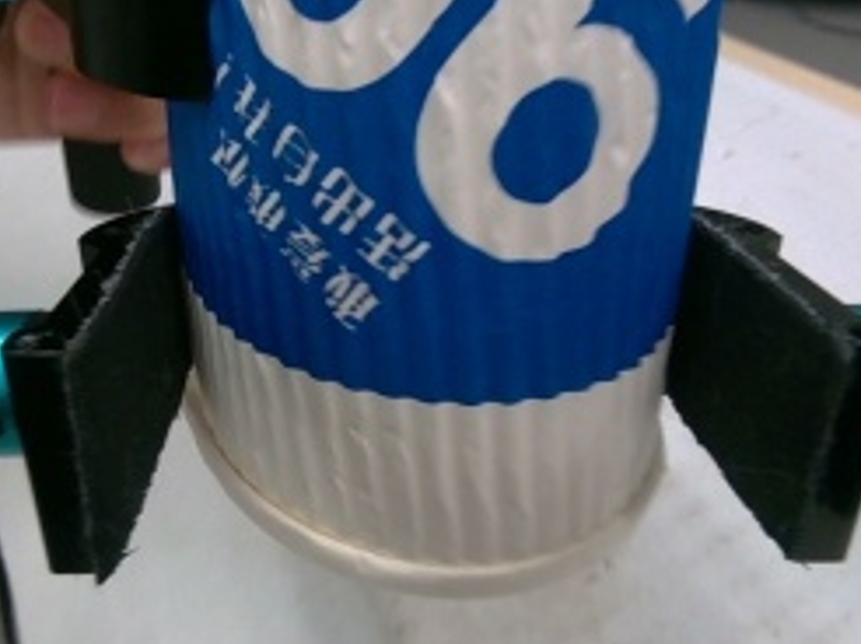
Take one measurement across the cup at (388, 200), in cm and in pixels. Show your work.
Real size ~ 5.9 cm
Edges: (171, 173), (685, 237)
Size in pixels = sqrt((685 - 171)**2 + (237 - 173)**2) = 518 px
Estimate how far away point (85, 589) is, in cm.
21.6
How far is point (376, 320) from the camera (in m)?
0.080
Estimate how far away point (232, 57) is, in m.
0.086
